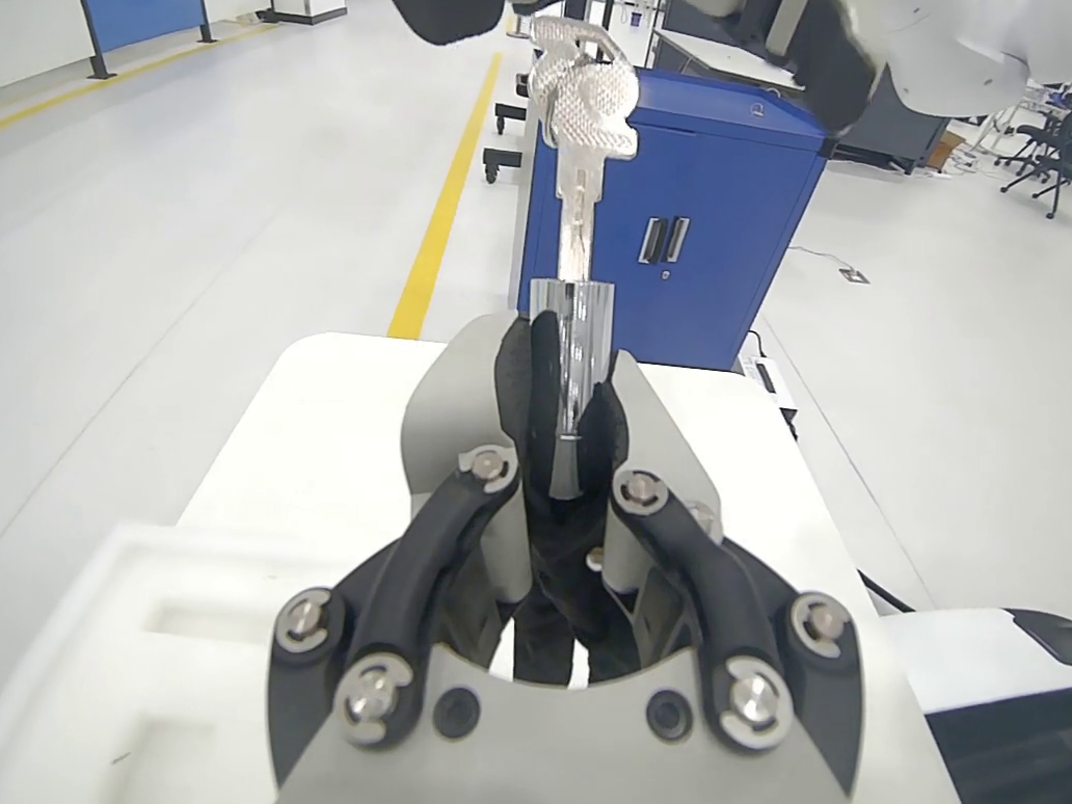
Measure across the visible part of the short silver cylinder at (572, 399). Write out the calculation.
Real span: about 4.7 cm
Endpoints: (572, 282), (572, 498)
Span in the image = 498 - 282 = 216 px
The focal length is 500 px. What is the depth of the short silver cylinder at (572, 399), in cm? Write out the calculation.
Depth = focal length * real span / span in the image = 500 * 4.7 / 216 = 10.9 cm
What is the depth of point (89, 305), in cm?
140.3
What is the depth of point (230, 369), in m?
1.317
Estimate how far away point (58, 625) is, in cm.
28.6
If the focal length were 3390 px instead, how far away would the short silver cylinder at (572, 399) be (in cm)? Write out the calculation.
Depth = focal length * real span / span in the image = 3390 * 4.7 / 216 = 73.8 cm
